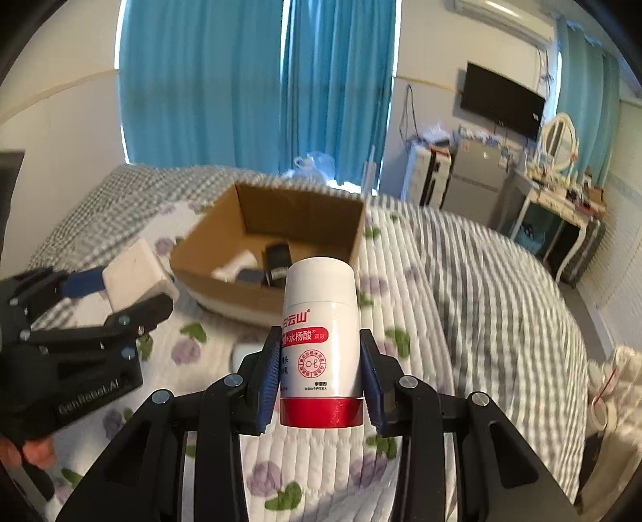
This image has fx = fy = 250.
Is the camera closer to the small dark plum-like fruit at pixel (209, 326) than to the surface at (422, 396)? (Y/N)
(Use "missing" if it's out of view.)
missing
Find the distance between the box at pixel (225, 257) and the camera. Tell me briefly. (Use "missing" if it's out of view.)
Roughly 39.6 cm.
Guess how far the surface at (445, 267) is from the lens. Tell me briefly.
The surface at (445, 267) sits about 40.6 cm away.
From the camera's point of view, is the surface at (521, 177) more than 300 cm away? (Y/N)
N
